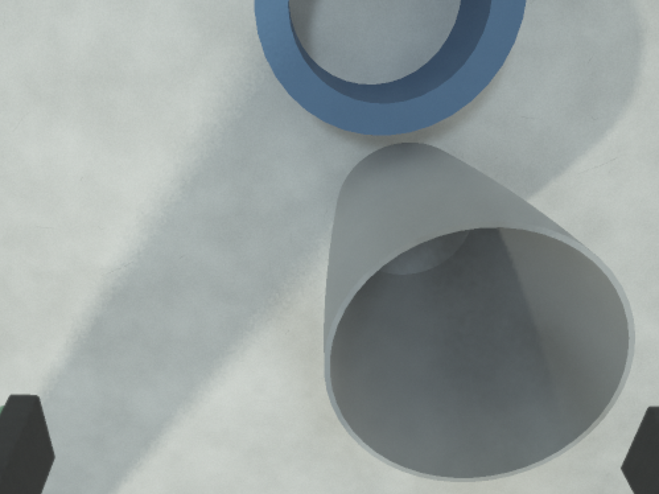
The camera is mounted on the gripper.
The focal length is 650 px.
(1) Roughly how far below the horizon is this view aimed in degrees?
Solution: 67°.
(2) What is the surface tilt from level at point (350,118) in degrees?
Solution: 0°.
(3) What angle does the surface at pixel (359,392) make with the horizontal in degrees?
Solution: 86°.
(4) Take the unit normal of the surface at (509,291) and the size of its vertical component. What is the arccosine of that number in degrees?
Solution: 84°.
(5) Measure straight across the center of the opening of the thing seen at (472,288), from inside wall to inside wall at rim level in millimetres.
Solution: 90 millimeters.
